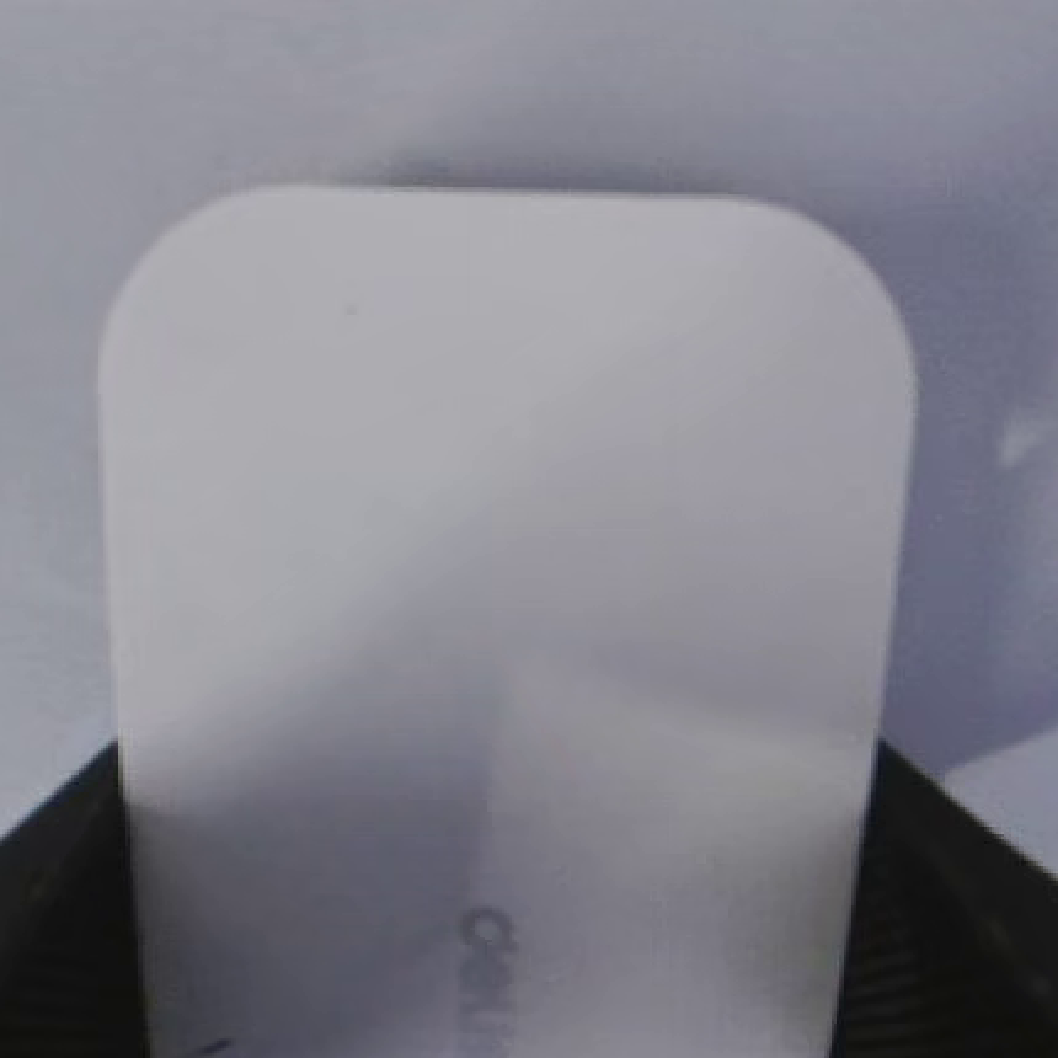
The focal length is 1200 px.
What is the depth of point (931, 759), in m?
0.136
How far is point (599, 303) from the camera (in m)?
0.089
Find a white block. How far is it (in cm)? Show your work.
Position in the image: (505, 668)
Edge pixels: (114, 684), (882, 684)
Span in the image = 882 - 114 = 768 px
True span ~ 6.1 cm
Depth = focal length * true span / span in the image = 1200 * 6.1 / 768 = 9.5 cm
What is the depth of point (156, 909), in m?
0.103
